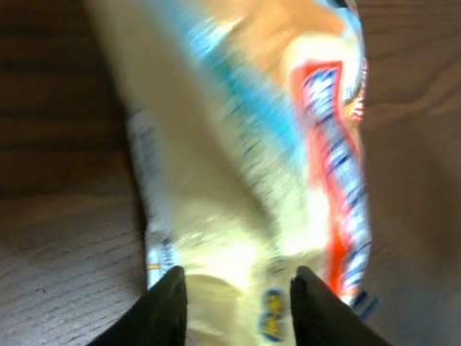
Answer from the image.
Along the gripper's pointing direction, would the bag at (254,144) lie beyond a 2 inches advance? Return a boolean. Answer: False
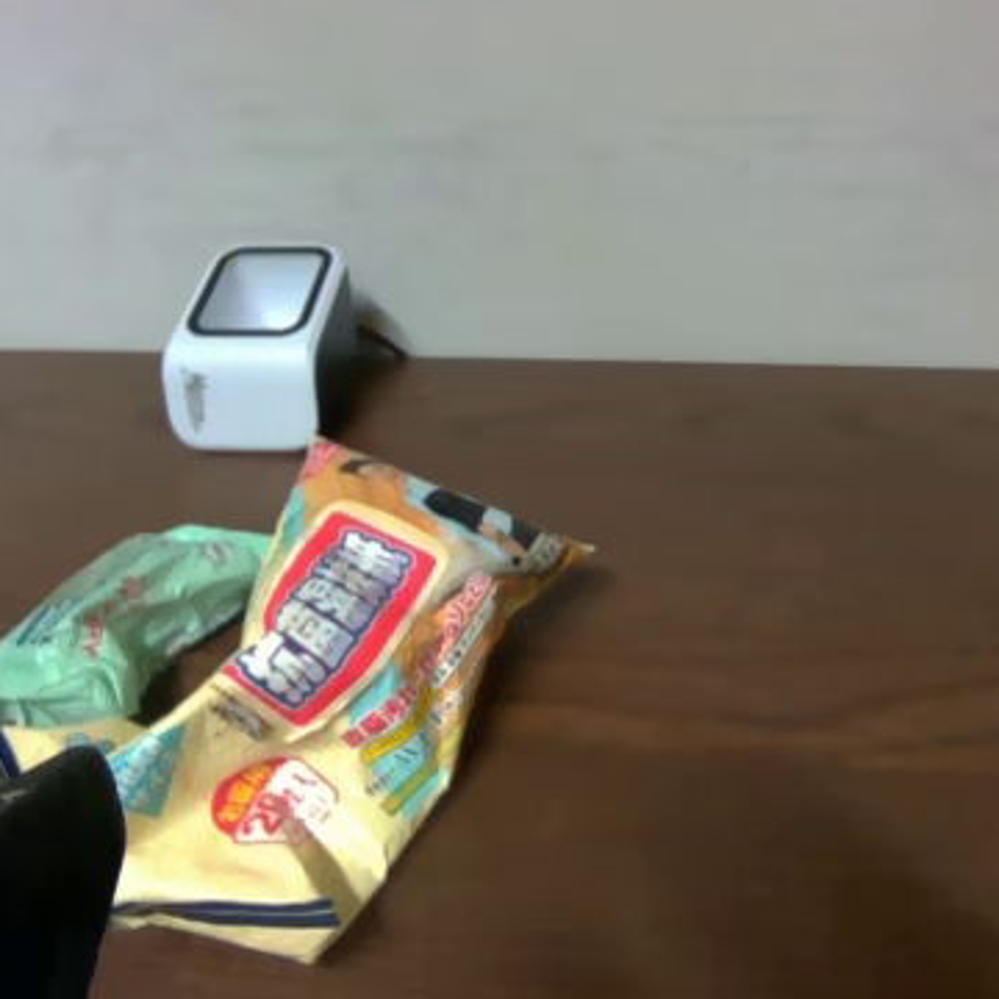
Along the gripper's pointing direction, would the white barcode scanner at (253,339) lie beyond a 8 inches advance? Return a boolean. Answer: True
